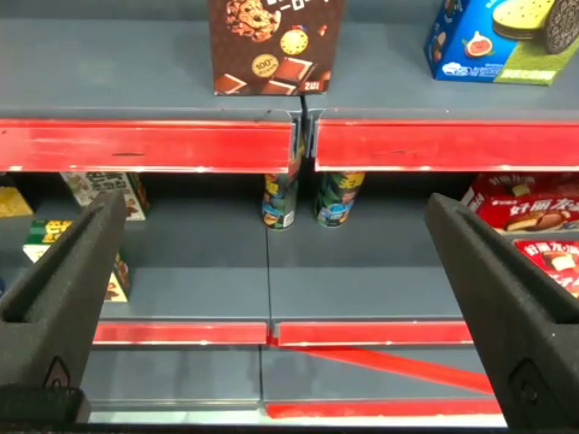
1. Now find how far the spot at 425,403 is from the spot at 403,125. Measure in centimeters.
Best guess: 79.4 centimeters.
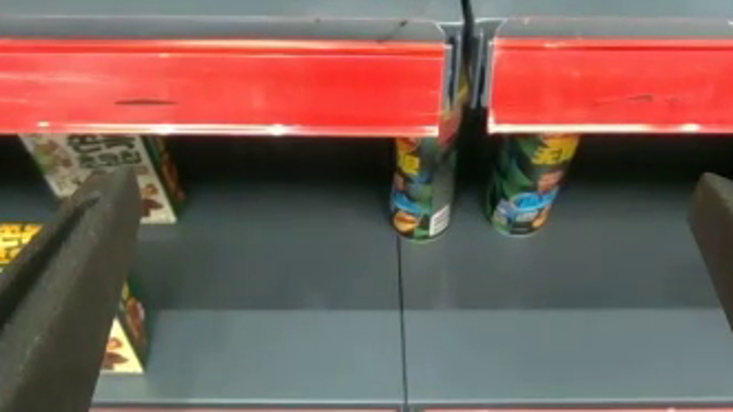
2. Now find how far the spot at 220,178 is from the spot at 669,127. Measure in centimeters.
Best guess: 50.5 centimeters.
